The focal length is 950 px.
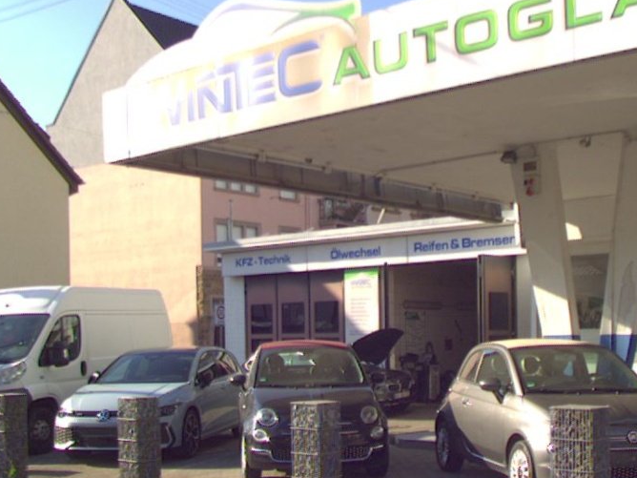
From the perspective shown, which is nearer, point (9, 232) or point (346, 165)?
point (346, 165)

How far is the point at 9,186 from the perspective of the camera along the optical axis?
3454 cm

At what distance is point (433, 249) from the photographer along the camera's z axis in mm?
21050

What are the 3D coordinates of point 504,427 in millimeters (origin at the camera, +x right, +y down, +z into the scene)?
(1800, 1767, 9001)

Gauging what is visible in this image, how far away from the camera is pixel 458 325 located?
25.2m

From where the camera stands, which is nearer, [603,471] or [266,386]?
[603,471]

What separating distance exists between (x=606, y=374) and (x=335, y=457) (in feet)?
10.5

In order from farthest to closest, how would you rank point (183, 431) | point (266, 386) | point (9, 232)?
point (9, 232)
point (183, 431)
point (266, 386)

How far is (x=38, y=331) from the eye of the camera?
15111 mm

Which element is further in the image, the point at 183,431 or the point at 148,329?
the point at 148,329

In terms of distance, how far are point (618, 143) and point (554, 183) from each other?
107 centimetres

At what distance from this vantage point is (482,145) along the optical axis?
500 inches

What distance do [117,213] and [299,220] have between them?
8.62 meters

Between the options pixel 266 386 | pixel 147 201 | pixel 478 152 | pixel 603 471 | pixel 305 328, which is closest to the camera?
pixel 603 471

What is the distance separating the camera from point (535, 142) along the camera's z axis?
497 inches

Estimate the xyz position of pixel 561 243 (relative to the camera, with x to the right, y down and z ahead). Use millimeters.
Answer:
(3122, 65, 12279)

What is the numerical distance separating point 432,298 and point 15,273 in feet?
56.2

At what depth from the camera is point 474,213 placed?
17.4 meters

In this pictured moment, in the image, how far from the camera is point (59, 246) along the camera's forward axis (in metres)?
36.0

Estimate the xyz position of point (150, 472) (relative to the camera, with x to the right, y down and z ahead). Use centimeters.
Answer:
(-163, 220, 906)

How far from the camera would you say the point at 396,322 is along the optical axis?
23.1 m

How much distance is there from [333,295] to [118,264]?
78.1 feet

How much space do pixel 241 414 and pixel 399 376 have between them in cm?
818
